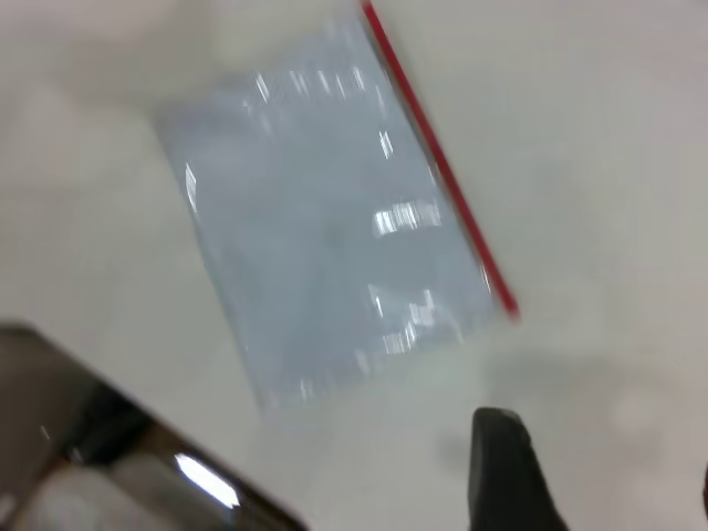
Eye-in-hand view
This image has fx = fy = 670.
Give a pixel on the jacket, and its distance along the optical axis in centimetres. No jacket in view.
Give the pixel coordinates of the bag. x=321, y=220
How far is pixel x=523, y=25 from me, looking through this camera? 57.1 cm.
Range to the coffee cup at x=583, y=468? Not in view.
